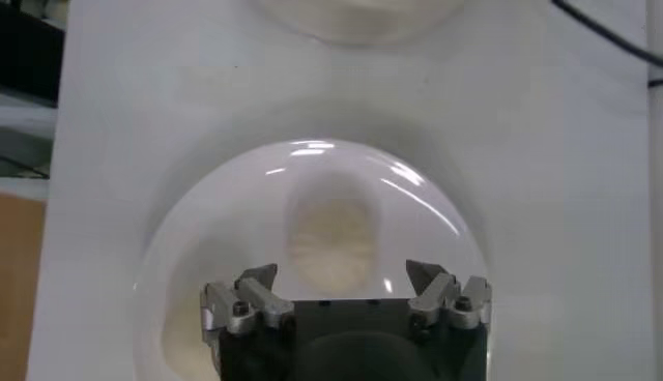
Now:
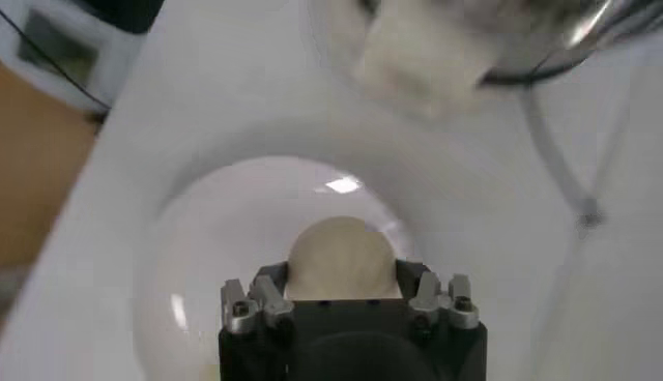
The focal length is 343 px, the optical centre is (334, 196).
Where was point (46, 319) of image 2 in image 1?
out of view
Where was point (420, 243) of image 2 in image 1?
[463, 189]
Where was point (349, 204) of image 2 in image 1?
[358, 173]
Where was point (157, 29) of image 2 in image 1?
[67, 65]
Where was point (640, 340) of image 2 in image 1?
out of view
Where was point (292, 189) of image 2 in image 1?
[284, 183]
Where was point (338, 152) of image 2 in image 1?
[322, 121]
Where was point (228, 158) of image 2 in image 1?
[199, 177]
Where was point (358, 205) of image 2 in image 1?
[370, 170]
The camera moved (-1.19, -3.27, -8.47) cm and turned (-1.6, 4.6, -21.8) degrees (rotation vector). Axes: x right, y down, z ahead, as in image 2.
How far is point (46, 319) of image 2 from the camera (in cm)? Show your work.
In image 1: out of view, so can't triangulate
Estimated depth ≈ 35.6 cm
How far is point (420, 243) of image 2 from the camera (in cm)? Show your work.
In image 1: (463, 189)
Lens distortion: small
Without the rotation = (463, 189) rotated by (1.6, -4.6, 21.8) degrees = (428, 222)
Shift in y = 222 - 243 = -21 px
Pixels from centre = 222 - 196 = 26 px
Depth = (focal length · move down - pixels from centre · move ahead) / shift = (343 · (-3.27) - 26 · (-8.47)) / (-21) = (-1121.61 - (-220.22)) / (-21) = -901.39 / (-21) = 42.9 cm
